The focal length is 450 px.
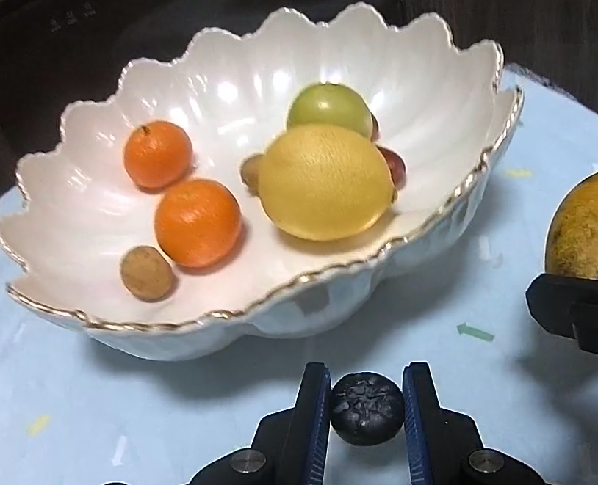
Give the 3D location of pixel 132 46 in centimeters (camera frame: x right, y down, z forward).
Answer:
(-21.4, -24.2, 49.9)

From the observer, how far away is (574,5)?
0.420 m

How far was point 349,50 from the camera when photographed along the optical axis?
1.005 ft

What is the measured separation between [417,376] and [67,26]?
1.902ft

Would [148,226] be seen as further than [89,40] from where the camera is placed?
No

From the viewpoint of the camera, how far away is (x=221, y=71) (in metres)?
0.330

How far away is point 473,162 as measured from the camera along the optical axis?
19.4 cm

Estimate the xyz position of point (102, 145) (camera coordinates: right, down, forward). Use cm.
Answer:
(-13.9, -6.8, 29.1)

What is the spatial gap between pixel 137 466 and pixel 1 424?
0.321ft

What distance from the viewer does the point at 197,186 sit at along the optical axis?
221mm

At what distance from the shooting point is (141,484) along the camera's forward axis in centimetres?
16.0

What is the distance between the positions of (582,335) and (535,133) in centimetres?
20.3

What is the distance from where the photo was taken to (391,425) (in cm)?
11.0

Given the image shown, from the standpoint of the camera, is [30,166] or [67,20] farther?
[67,20]

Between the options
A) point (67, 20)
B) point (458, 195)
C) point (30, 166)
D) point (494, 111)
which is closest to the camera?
point (458, 195)

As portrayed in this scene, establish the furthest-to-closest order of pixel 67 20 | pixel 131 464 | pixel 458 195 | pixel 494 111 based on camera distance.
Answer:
pixel 67 20 → pixel 494 111 → pixel 131 464 → pixel 458 195

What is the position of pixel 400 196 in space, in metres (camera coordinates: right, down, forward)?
(0.053, -0.025, 0.234)

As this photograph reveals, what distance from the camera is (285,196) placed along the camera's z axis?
0.197m

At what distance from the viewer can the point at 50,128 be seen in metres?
0.578

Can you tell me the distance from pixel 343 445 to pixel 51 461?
5.52 inches

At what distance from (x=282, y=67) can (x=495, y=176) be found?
181 millimetres

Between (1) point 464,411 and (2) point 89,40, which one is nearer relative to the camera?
(1) point 464,411

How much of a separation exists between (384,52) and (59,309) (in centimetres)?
25.4
